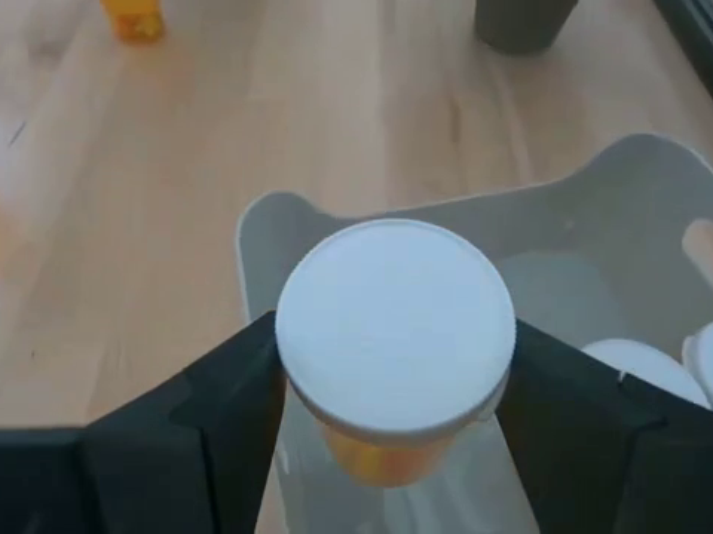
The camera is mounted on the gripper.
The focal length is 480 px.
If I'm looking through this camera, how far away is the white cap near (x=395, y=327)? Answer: 9.2cm
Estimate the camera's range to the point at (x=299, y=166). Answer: 29.6cm
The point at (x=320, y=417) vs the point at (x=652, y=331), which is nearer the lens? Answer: the point at (x=320, y=417)
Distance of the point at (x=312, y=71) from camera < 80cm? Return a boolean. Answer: true
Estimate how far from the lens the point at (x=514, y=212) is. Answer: 24.1cm
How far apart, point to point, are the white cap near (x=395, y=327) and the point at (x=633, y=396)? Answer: 4.0cm
